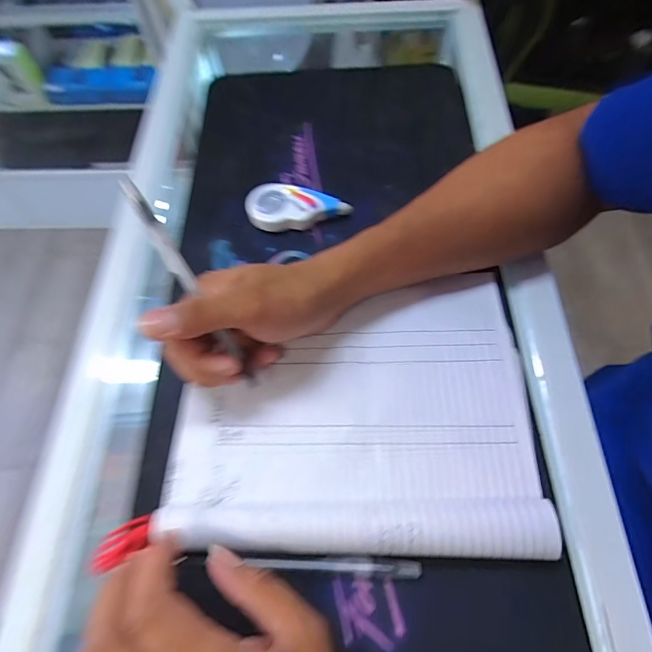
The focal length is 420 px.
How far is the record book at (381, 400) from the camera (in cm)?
30.4
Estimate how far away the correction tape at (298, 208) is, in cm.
39.6
